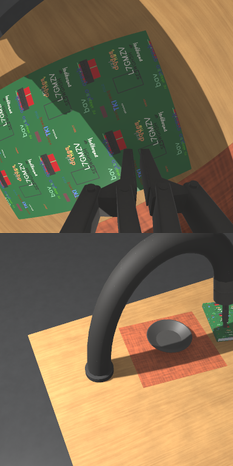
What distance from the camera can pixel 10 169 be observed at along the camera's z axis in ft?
0.41

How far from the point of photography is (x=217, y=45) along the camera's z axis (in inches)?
5.37

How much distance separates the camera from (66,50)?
13.4 cm

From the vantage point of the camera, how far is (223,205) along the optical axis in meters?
0.15

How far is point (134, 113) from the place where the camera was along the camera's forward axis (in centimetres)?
12.3

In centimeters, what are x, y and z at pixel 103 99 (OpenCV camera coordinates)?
(-1.0, -1.2, 12.1)

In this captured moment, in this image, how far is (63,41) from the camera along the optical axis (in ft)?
0.44

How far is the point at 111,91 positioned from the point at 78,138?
0.04 m

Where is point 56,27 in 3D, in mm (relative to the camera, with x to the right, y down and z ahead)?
(-56, -83, 132)

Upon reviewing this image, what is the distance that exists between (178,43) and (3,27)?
1169 millimetres

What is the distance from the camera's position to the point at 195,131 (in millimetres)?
142

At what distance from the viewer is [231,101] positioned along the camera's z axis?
141 mm

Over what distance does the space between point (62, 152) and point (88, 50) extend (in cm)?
8.1

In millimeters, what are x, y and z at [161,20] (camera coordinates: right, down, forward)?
(41, -90, 134)

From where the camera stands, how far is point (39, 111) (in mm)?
121
